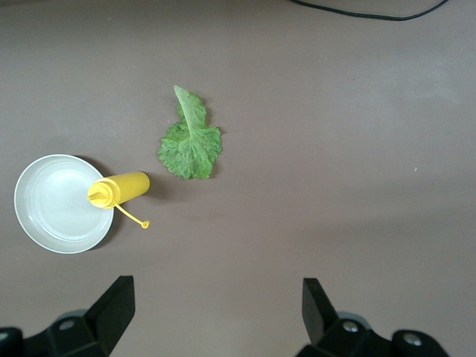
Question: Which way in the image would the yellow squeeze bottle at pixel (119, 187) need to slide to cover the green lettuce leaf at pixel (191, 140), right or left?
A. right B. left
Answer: A

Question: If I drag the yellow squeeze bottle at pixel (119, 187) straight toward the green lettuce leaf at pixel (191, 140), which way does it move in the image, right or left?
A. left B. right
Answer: B

